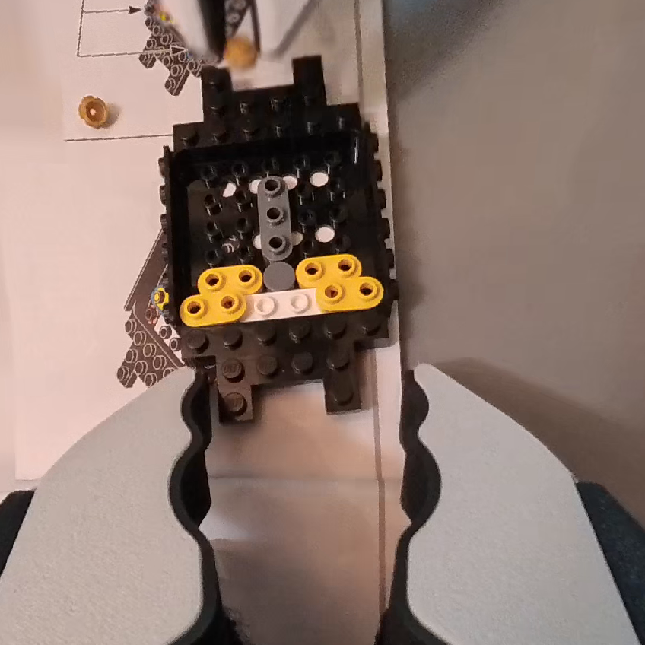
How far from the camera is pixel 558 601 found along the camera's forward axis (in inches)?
2.78

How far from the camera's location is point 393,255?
16.4 centimetres

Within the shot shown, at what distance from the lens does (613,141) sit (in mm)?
176

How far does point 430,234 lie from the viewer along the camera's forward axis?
6.54 inches

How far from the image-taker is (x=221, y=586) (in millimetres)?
129

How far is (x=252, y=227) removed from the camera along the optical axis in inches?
6.41

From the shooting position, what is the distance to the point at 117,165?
0.578 ft

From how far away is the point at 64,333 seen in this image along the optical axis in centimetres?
15.6

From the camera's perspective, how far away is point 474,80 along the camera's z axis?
0.608 ft
